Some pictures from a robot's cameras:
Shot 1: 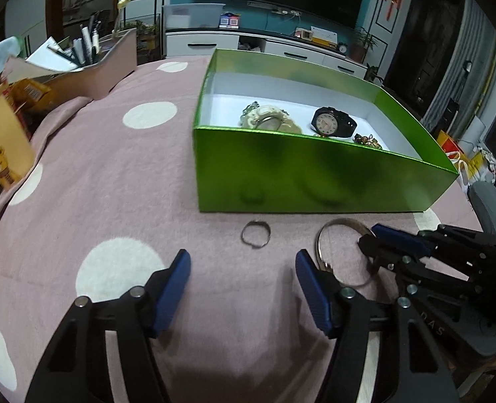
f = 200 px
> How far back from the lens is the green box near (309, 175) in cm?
12.3
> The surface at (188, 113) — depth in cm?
22.9
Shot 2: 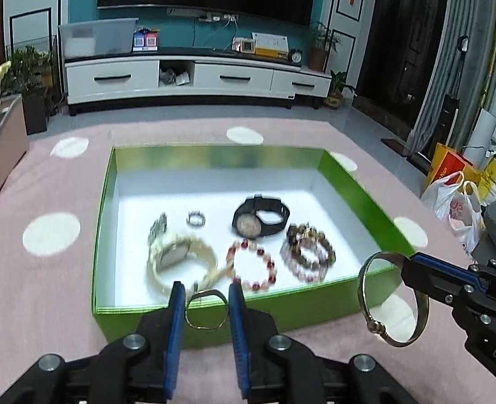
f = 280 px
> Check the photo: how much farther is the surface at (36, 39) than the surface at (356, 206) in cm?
91.7
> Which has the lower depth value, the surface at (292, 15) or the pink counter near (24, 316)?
pink counter near (24, 316)
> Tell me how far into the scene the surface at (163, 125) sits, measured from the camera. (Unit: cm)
49.1
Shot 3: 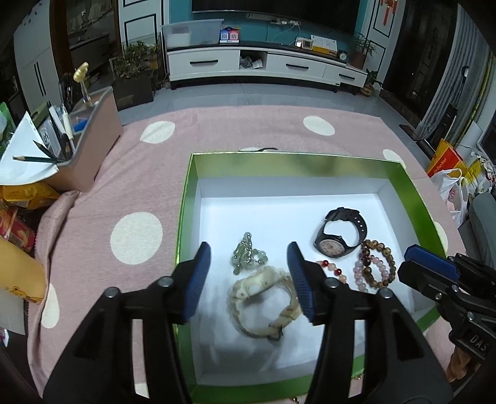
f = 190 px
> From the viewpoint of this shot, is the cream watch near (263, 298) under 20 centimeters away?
yes
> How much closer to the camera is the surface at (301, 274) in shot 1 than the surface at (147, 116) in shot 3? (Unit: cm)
102.0
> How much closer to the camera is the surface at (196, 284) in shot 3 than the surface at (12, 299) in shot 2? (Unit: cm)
9.2
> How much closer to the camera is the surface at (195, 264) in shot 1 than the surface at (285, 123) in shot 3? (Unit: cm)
22.5
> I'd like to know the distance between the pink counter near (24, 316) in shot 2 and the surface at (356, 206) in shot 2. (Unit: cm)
36.7
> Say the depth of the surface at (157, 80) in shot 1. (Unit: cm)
29.0
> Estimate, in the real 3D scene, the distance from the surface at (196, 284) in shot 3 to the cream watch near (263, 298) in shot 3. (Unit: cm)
10.7
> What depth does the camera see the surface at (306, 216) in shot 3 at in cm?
22.5
